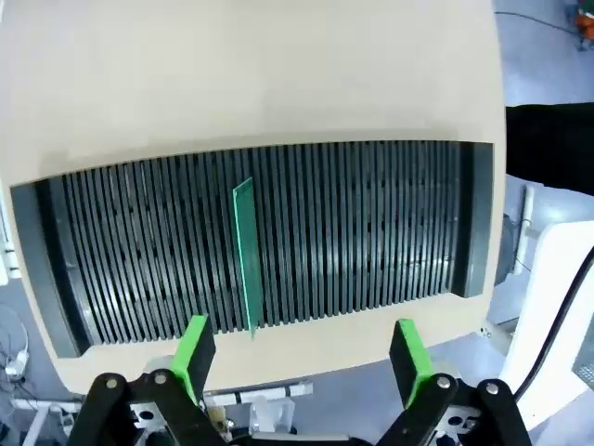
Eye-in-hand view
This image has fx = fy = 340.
What's the distance from my viewpoint to pixel (x=415, y=37)? Spell it out.
Answer:
thirty centimetres
Tell me the distance between the camera and pixel (x=422, y=13). Spell it out.
Answer:
thirty centimetres
which one is more distant pixel (x=298, y=393) or pixel (x=526, y=362)
Answer:
pixel (x=298, y=393)
